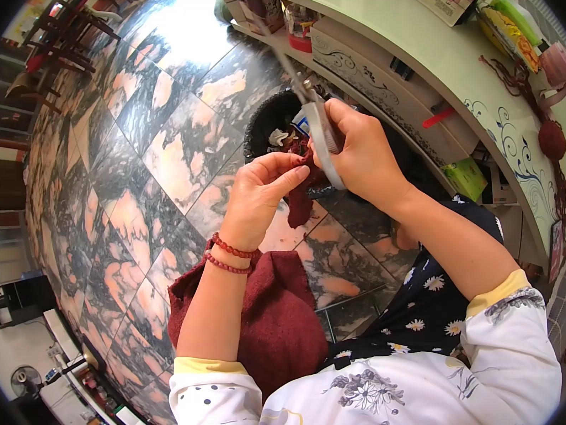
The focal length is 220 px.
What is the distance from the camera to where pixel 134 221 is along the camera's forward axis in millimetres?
973

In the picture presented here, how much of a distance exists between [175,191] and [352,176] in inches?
34.86

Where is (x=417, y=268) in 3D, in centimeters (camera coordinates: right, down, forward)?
(27.8, 11.7, 38.1)

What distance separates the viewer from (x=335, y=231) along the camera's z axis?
2.521 ft

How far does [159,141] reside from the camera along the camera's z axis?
0.93 meters

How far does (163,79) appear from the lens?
964 mm

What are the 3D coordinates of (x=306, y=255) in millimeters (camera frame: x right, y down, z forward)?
(86, 157, 787)

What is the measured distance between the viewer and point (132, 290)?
101.5 centimetres

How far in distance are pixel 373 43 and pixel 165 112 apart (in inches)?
39.58

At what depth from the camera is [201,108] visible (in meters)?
0.88

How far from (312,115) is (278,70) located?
81.2 centimetres

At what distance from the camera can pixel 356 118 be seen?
0.20 m

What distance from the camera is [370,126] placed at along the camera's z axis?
19.4 cm

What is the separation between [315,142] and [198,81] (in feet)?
3.38

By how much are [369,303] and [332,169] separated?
73.2 centimetres

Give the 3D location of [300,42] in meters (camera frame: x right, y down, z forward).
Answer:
(0.064, -0.615, 0.621)

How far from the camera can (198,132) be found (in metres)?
0.87
